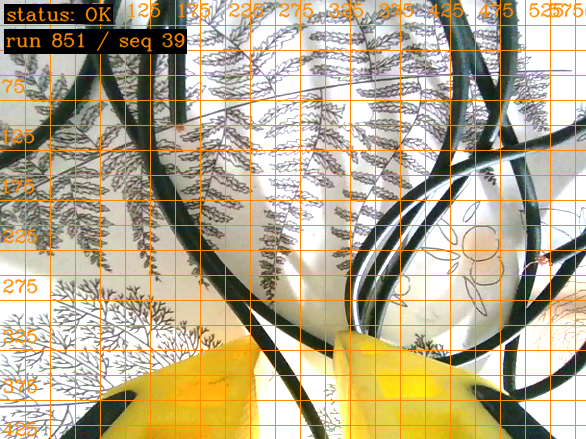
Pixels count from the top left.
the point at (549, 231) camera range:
10 centimeters
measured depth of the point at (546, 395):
10 centimeters
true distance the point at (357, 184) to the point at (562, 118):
6 centimeters
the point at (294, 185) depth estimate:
9 centimeters
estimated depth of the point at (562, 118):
9 centimeters
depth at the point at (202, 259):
9 centimeters
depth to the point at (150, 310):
9 centimeters
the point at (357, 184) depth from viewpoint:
9 centimeters
